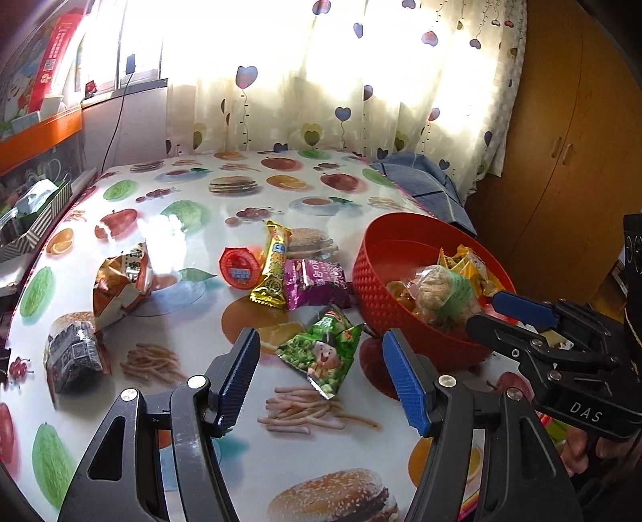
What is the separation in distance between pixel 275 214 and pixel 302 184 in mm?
133

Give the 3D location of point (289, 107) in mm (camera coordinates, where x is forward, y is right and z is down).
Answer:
(571, -83, -449)

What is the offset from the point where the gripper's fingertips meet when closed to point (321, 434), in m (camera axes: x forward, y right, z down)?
(0.029, 0.002, 0.092)

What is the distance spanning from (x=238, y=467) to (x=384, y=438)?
0.383 feet

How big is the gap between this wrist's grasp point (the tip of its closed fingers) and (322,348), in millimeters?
61

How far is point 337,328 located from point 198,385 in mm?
145

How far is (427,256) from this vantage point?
1.156 ft

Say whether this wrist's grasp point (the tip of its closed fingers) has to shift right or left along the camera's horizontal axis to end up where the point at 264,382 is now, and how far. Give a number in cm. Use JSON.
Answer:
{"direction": "left", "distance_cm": 4.5}

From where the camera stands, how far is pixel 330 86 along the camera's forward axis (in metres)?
0.55

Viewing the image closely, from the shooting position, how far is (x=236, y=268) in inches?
9.41

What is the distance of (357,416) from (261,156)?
0.59 metres

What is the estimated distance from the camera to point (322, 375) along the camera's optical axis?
0.18 m

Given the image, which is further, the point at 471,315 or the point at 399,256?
the point at 399,256

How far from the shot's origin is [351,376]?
0.665 ft

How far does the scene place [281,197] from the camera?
412 millimetres

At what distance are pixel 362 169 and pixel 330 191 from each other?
0.557 ft

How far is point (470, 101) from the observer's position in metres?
0.62

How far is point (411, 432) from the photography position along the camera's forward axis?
0.17 metres

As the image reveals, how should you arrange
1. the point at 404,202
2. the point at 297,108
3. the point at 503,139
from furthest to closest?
the point at 503,139
the point at 297,108
the point at 404,202

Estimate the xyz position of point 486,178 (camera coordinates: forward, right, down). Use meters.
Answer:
(0.848, 0.733, -0.402)

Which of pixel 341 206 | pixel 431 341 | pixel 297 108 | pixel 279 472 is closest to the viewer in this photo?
pixel 279 472

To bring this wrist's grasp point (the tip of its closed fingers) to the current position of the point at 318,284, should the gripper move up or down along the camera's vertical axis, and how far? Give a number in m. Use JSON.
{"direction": "up", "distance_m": 0.021}

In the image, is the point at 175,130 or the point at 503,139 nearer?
the point at 175,130

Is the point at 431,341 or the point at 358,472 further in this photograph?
the point at 431,341

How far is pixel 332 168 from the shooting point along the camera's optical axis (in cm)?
55.4

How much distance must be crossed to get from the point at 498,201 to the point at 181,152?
118.3cm

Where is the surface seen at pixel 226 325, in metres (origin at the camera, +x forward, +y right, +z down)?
(0.217, -0.087, 0.052)
